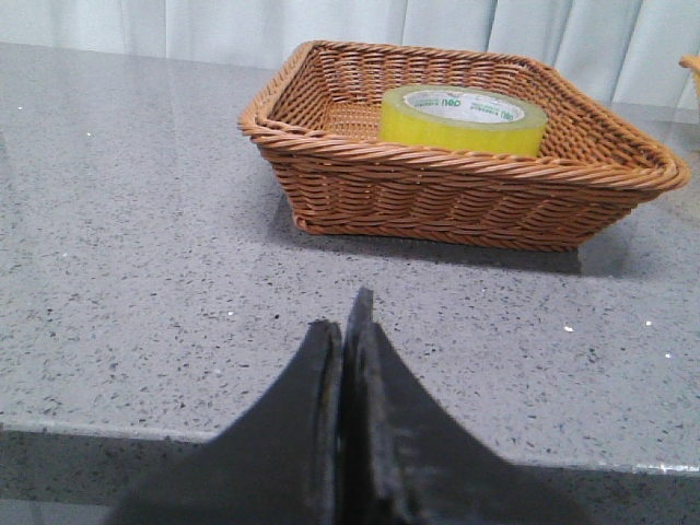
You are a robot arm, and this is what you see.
Estimate depth: the brown basket at (461, 186).
A: 443 mm
B: 273 mm
C: 168 mm
D: 719 mm
Answer: B
I want to know how far point (388, 350) is from the camera.
A: 103 mm
B: 71 mm
Answer: A
Less than 42 mm from the camera: is that where point (282, 401) is?
A: Yes
B: No
Answer: B
Camera distance of point (488, 155)?
A: 558 mm
B: 386 mm
C: 807 mm
D: 266 mm
Answer: D
How much distance separates the camera from point (245, 143)?
A: 454 mm
B: 214 mm
Answer: A
Estimate the distance that separates point (488, 155) and the brown basket at (461, 186).
A: 39 mm
B: 20 mm
Answer: B
